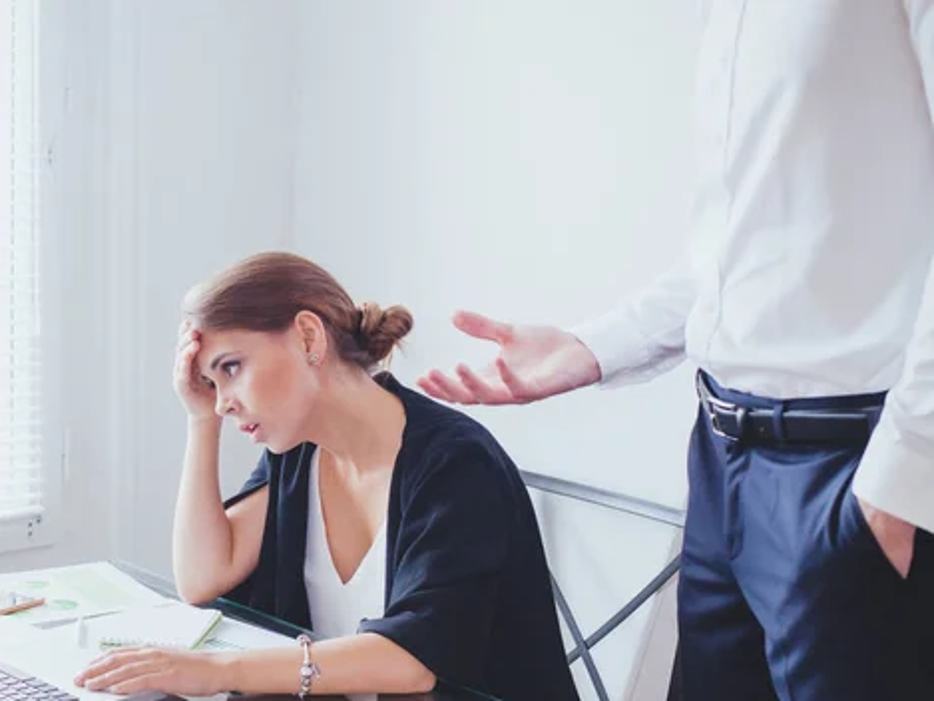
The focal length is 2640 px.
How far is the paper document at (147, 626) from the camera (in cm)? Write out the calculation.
Edges: (90, 624), (218, 624)
Physical span ≈ 15.7 cm
Span in the image = 218 - 90 = 128 px
Distance from the camera = focal length × physical span / span in the image = 2640 × 15.7 / 128 = 323.8 cm
